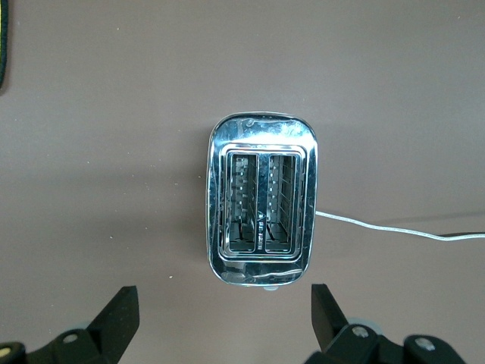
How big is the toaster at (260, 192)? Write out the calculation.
Actual size ≈ 24.6 cm
Endpoints: (257, 285), (264, 113)
Size in pixels = sqrt((264 - 257)^2 + (285 - 113)^2) = 172 px
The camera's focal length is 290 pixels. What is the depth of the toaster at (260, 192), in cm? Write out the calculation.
Distance = focal length * actual size / size in pixels = 290 * 24.6 / 172 = 41.5 cm
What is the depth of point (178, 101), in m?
0.558
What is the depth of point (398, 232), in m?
0.611
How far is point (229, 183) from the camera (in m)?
0.404
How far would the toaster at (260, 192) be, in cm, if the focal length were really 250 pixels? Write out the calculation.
Distance = focal length * actual size / size in pixels = 250 * 24.6 / 172 = 35.8 cm
